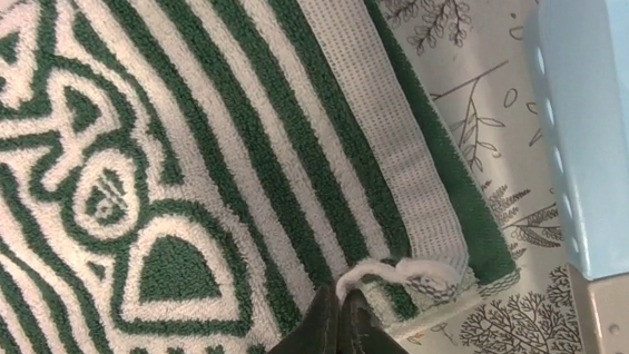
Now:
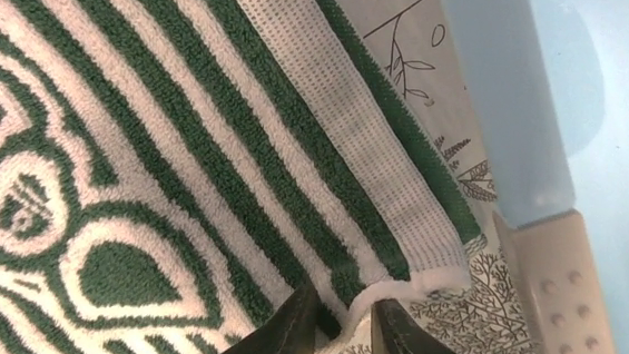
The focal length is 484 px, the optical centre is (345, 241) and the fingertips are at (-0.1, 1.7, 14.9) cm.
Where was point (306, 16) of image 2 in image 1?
[378, 68]
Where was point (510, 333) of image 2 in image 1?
out of view
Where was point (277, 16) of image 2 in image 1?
[354, 65]
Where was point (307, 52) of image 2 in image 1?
[374, 98]
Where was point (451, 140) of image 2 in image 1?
[513, 189]
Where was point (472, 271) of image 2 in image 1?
[520, 305]
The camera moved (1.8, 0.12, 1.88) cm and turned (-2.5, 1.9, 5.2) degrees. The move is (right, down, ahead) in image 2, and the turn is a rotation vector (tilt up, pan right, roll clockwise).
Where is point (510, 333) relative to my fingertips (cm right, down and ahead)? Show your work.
Match in image 1: out of view, so can't triangulate
Depth by eye ≈ 17.4 cm
Right of the camera = (x - centre x) * depth / focal length = (510 - 345) * 17.4 / 484 = 5.9 cm
Down from the camera = (y - centre y) * depth / focal length = (333 - 241) * 17.4 / 484 = 3.3 cm
From the fingertips = (right, down, depth) - fingertips = (5.9, 3.3, 17.4) - (-0.1, 1.7, 14.9) = (6.0, 1.6, 2.5) cm
Is that point where the fingertips would close? no
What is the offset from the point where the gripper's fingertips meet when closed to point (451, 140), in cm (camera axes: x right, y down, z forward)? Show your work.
Match in image 1: (513, 189)
Lens distortion: small
Corrected for the turn = (513, 189) rotated by (2.5, -1.9, -5.2) degrees = (490, 154)
Shift in x = 490 - 451 = 39 px
Pixels from centre = 490 - 345 = 145 px
Depth = (focal length * move right - pixels from centre * move ahead) / shift = (484 * 1.8 - 145 * 1.88) / 39 = (871.2 - 272.6) / 39 = 598.6 / 39 = 15.3 cm
Right of the camera = (x - centre x) * depth / focal length = (451 - 345) * 15.3 / 484 = 3.4 cm
Down from the camera = (y - centre y) * depth / focal length = (140 - 241) * 15.3 / 484 = -3.2 cm
From the fingertips = (right, down, depth) - fingertips = (3.4, -3.2, 15.3) - (-0.1, 1.7, 14.9) = (3.5, -4.9, 0.4) cm
Is that point where the fingertips would close? no
